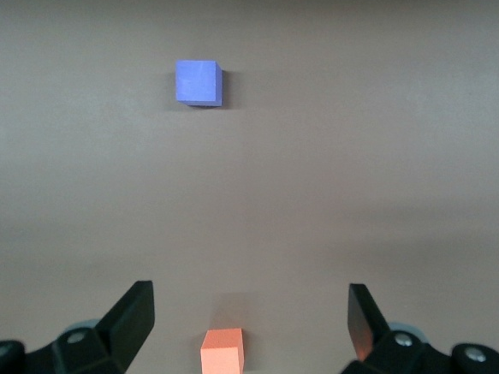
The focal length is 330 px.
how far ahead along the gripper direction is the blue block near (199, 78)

approx. 34.6 centimetres

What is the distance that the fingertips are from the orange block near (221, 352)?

approx. 43.5 centimetres

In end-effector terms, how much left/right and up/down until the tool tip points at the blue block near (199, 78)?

left 10.0 centimetres, up 15.6 centimetres

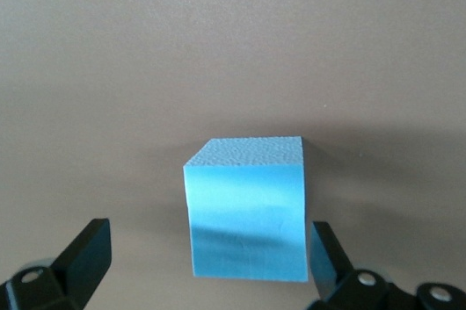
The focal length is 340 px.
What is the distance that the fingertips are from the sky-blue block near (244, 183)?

approx. 2.9 centimetres

